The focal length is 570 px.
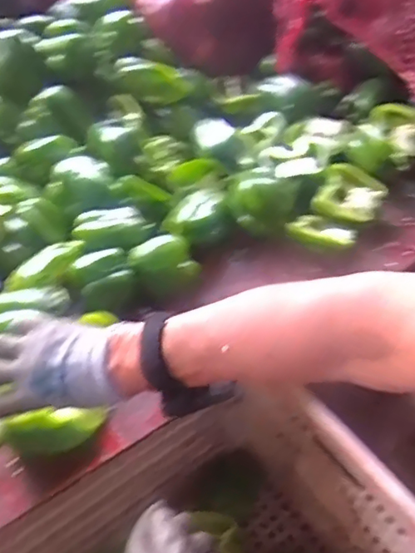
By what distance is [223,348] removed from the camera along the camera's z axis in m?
0.437

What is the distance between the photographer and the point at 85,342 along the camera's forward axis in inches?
20.61

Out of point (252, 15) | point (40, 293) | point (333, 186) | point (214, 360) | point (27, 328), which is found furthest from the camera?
point (252, 15)

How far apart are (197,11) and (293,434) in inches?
30.86

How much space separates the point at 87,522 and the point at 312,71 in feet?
3.087

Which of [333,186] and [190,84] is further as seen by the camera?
[190,84]

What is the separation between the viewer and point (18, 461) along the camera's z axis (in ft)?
1.998

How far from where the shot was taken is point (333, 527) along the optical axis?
2.867ft

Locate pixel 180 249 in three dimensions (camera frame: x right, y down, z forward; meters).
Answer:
(-0.035, -0.035, 0.754)

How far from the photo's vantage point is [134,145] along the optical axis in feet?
2.907

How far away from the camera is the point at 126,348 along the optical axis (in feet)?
1.620

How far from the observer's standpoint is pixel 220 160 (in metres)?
0.934

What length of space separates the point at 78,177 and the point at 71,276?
16.5 centimetres

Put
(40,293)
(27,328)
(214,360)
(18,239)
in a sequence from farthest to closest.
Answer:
(18,239) → (40,293) → (27,328) → (214,360)

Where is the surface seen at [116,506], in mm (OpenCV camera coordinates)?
(-134, 341, 838)

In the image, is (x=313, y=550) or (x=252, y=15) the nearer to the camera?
(x=313, y=550)

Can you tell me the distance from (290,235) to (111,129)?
1.053 ft

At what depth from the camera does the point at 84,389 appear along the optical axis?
0.510 meters

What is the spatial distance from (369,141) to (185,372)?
0.622 m

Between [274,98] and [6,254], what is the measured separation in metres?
0.520

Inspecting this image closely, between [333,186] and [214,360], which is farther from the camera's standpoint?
[333,186]

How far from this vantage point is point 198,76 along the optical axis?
3.406ft

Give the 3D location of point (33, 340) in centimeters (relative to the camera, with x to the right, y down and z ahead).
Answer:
(-16.1, 6.0, 53.5)
